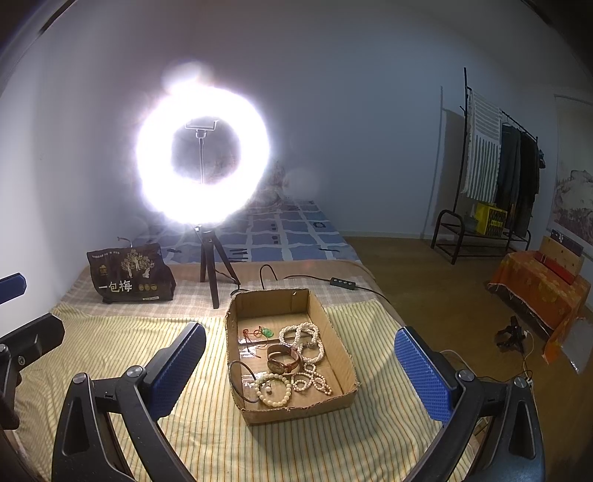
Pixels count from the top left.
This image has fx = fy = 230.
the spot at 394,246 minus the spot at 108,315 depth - 1425 millimeters
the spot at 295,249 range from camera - 862 millimeters
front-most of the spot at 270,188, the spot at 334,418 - the spot at 334,418
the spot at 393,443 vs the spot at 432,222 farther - the spot at 432,222
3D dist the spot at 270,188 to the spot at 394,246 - 1191 millimeters
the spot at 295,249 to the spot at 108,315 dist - 671 millimeters
